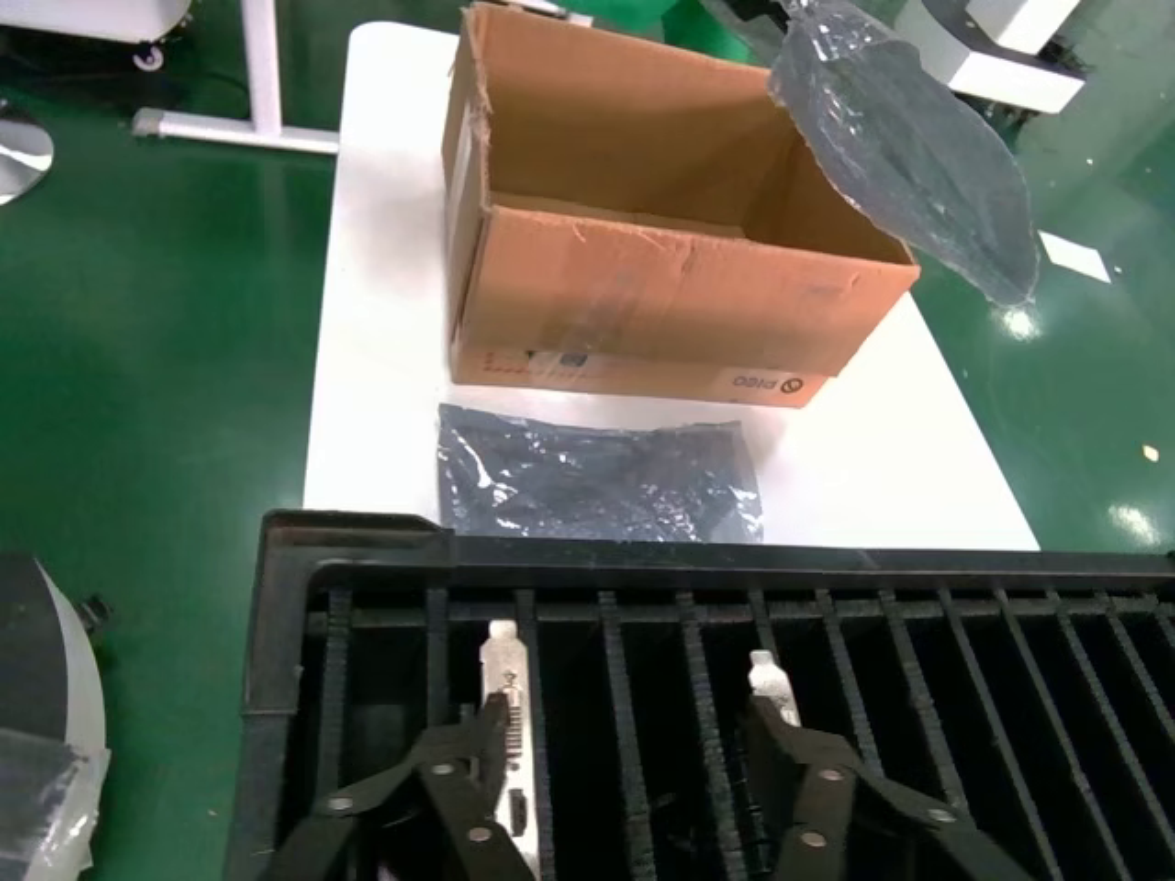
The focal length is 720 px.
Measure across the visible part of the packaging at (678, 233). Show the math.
Physical size ≈ 28.8 cm
Endpoints: (666, 394), (692, 54)
Size in the image = sqrt((692 - 666)^2 + (394 - 54)^2) = 341 px
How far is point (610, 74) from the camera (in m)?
0.599
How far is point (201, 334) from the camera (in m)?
1.339
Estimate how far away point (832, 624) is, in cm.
36.6
